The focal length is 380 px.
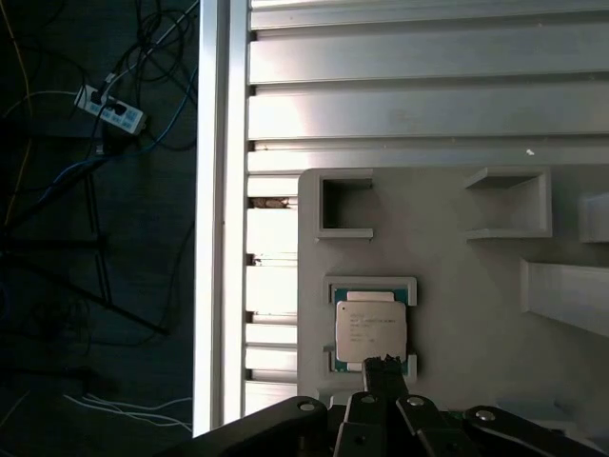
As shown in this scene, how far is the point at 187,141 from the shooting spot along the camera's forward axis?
1.12m

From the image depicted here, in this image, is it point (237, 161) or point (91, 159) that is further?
point (91, 159)

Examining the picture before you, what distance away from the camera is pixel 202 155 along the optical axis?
0.27 meters

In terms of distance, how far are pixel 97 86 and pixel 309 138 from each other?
1.17 metres

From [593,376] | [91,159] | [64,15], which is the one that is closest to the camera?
[593,376]

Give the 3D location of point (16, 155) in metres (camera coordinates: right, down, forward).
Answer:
(-0.902, -0.253, 1.176)

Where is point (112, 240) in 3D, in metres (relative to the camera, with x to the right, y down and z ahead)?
(-0.580, 0.014, 1.146)

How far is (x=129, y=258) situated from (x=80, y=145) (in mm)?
378

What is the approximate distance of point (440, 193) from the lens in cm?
24.1

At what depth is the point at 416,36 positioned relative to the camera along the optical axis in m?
0.25

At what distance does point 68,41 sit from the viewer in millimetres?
1173

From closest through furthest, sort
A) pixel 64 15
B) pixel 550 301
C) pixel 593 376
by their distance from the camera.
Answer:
pixel 550 301
pixel 593 376
pixel 64 15

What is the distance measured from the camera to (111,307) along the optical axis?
3.307 ft

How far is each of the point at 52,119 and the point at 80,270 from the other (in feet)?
1.57

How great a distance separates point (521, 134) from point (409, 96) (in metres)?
0.07

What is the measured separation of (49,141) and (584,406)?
4.576ft

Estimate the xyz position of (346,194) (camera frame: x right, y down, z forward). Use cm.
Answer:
(2.9, -2.7, 24.8)

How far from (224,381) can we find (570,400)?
0.729 ft

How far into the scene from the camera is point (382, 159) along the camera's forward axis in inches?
9.93

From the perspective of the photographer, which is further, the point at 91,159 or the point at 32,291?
the point at 32,291

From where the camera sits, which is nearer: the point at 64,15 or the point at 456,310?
the point at 456,310

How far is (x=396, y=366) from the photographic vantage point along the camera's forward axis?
0.16 m

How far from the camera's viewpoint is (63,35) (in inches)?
46.30
